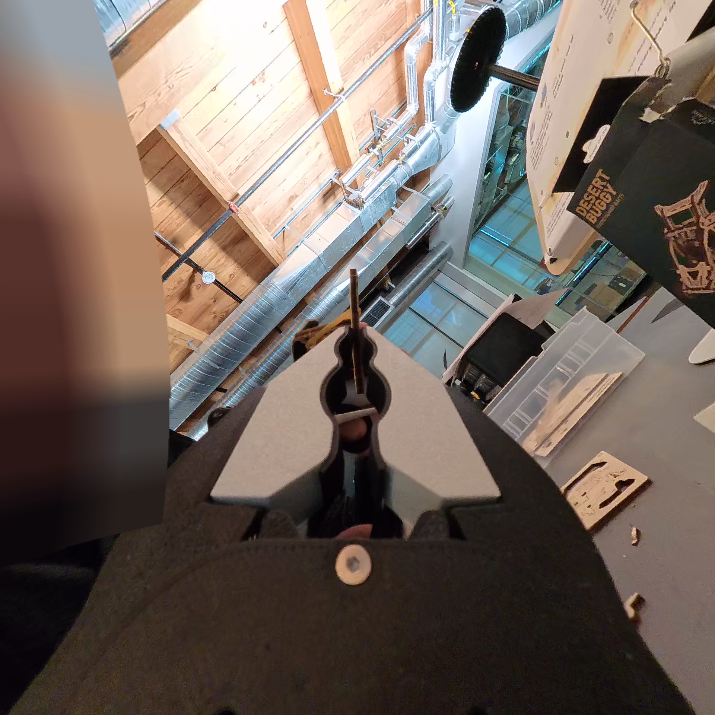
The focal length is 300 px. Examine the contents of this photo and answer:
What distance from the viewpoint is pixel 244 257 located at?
10.589 feet

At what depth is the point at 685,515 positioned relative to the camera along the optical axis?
180 mm

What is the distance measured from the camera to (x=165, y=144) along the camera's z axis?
213.4 centimetres

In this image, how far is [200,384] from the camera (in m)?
3.057

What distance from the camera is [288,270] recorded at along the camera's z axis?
3.052 metres

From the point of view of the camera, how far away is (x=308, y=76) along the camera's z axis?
2.502 metres

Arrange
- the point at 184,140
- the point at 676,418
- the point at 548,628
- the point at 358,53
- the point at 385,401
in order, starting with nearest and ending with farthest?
1. the point at 548,628
2. the point at 385,401
3. the point at 676,418
4. the point at 184,140
5. the point at 358,53

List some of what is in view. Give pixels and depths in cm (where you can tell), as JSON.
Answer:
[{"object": "clear plastic tray", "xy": [561, 394]}, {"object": "punched-out wooden sheet", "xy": [603, 491], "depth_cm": 25.7}]

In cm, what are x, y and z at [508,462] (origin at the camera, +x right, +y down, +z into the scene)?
(3.6, 2.5, 7.1)

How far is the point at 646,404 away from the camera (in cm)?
32.1

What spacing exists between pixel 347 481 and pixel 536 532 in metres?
0.190

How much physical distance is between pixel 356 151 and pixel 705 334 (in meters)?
3.355

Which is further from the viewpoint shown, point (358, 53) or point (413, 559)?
point (358, 53)

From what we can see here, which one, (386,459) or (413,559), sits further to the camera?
(386,459)

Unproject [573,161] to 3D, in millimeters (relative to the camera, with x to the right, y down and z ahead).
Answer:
(175, -159, 243)

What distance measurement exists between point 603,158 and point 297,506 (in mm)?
294

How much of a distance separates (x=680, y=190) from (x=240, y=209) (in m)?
2.846

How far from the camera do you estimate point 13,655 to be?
0.542ft
